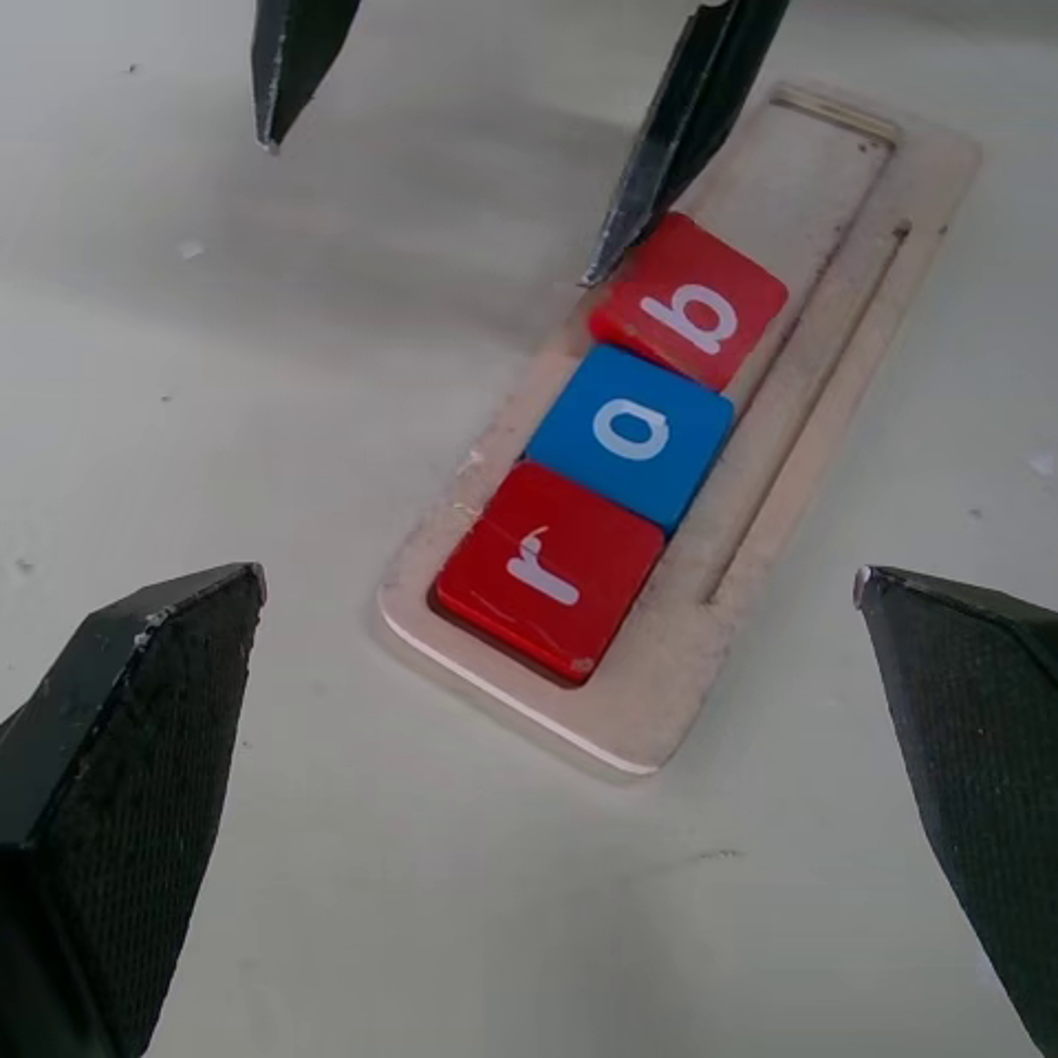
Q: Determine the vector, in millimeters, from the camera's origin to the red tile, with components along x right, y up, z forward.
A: (13, -6, 154)
